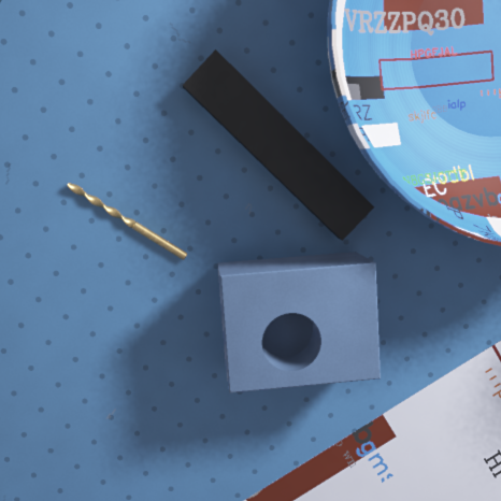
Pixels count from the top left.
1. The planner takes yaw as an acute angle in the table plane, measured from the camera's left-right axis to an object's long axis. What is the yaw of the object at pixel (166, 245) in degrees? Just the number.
33
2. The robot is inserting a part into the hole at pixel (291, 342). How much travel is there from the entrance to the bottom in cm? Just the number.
1.9
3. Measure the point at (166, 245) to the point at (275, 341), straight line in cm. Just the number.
6.1
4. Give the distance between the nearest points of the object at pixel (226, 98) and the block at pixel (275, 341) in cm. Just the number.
0.7
